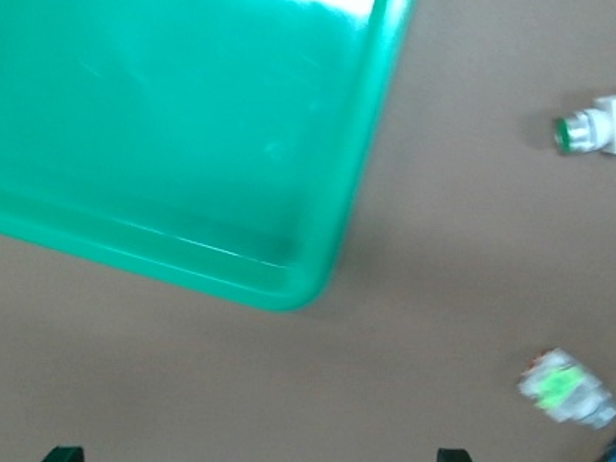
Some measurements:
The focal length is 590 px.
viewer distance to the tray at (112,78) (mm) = 416
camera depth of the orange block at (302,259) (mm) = No orange block in this image.
